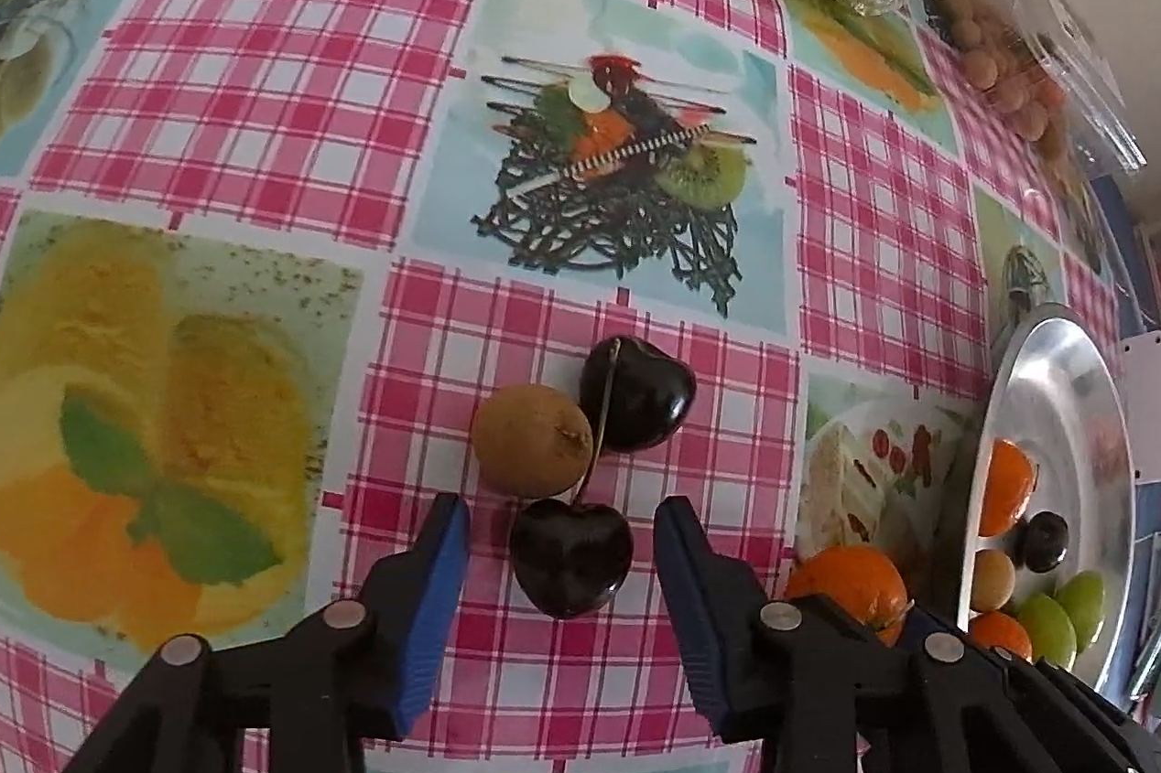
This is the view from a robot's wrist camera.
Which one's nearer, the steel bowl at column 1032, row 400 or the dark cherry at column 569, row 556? The closer one is the dark cherry.
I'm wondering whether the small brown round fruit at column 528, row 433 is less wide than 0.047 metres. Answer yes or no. Yes.
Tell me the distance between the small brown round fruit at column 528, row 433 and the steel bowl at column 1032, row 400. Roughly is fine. Roughly 0.26 metres in a straight line.
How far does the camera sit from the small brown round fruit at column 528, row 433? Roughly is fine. About 0.11 metres.
